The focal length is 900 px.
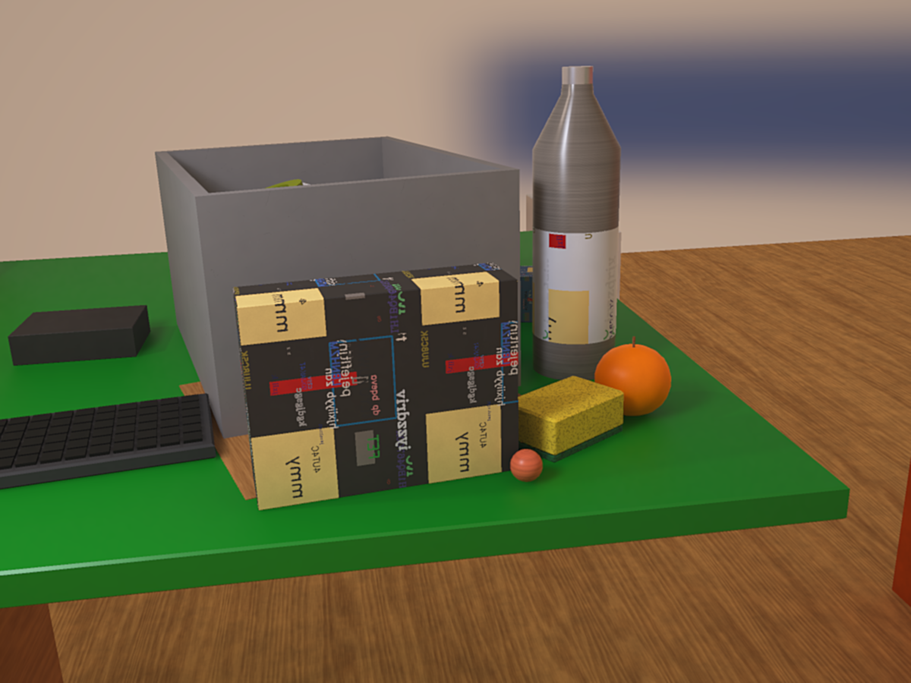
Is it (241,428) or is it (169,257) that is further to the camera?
(169,257)

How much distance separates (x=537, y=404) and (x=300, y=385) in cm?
21.6

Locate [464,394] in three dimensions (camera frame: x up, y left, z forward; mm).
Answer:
(-41, -7, 708)

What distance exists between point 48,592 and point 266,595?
65.88 inches

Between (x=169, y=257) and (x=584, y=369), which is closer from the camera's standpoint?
(x=584, y=369)

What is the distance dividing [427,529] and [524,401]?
172 mm

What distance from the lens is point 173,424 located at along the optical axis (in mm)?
809

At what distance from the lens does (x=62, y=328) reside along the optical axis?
1.039 meters

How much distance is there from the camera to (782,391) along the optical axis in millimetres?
3411

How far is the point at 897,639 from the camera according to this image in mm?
1998

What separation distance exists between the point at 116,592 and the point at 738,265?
506.9cm

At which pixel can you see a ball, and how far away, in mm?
(526,465), 709 mm

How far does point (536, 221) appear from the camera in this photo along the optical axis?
0.913m

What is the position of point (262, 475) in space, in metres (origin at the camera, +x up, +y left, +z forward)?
(-0.101, 0.146, 0.680)

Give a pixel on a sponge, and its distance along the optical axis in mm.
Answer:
(568,417), 753 mm

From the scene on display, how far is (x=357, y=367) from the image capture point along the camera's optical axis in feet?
2.218

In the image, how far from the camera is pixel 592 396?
0.789 metres

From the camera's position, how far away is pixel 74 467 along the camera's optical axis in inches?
29.32

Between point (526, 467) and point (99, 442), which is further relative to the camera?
point (99, 442)
